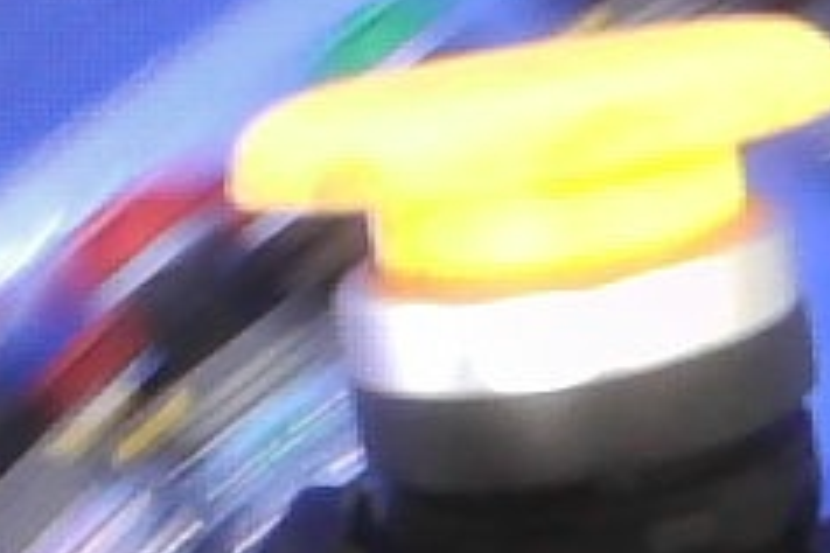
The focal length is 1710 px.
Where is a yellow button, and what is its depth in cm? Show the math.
Pixel: (548, 162)
Edge pixels: (245, 207), (779, 131)
Size in pixels = sqrt((779 - 245)**2 + (207 - 131)**2) = 539 px
Physical size ~ 3.1 cm
Distance from the camera = focal length * physical size / size in pixels = 1710 * 3.1 / 539 = 9.8 cm
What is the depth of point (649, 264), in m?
0.09
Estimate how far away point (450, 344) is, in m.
0.09
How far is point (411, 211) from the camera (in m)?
0.10
